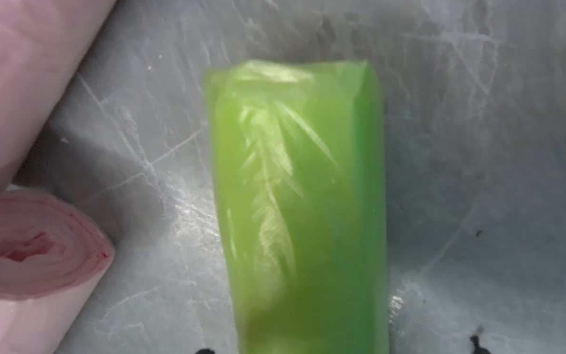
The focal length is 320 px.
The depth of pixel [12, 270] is 11.8cm.
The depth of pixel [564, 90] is 9.3cm.
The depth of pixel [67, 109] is 14.3cm.
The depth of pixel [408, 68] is 10.5cm.
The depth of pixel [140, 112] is 13.5cm.
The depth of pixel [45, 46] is 10.9cm.
